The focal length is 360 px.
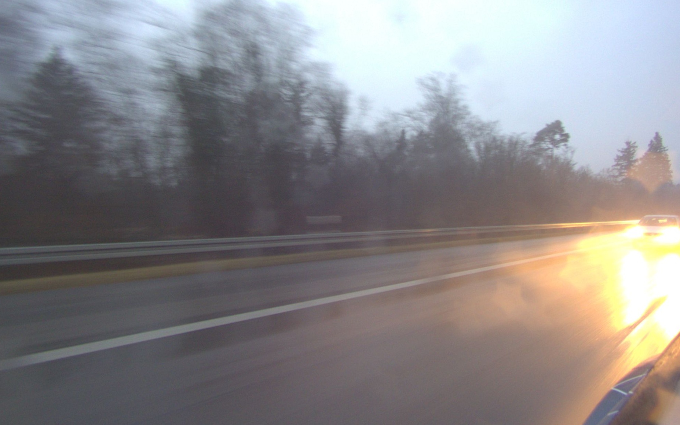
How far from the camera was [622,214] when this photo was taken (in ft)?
180

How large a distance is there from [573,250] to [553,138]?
225 feet

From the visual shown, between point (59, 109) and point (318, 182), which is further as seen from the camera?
point (318, 182)

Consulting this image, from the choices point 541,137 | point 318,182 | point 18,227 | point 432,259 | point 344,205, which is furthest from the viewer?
point 541,137

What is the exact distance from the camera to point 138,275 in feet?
26.2

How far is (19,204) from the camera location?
12.1 meters

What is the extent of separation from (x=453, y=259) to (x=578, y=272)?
3297 millimetres

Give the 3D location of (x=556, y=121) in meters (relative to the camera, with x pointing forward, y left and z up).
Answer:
(74.31, -43.64, 17.69)

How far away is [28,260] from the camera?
6788 millimetres

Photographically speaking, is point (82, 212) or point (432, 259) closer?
point (432, 259)

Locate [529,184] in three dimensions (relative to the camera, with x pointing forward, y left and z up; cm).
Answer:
(4054, -2076, 292)

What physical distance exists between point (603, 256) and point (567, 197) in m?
75.5

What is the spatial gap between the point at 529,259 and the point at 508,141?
49470 mm

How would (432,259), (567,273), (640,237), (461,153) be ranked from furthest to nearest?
(461,153) > (640,237) > (432,259) > (567,273)

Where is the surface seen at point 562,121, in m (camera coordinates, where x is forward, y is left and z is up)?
(72.88, -43.94, 17.24)

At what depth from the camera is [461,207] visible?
40.9 metres

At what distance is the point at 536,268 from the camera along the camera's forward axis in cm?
942

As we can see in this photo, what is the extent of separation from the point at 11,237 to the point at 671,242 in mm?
25736

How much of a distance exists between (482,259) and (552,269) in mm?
2255

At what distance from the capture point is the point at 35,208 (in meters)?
13.8

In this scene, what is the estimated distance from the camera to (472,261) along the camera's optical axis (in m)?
11.0

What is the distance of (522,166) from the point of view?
55.7 metres
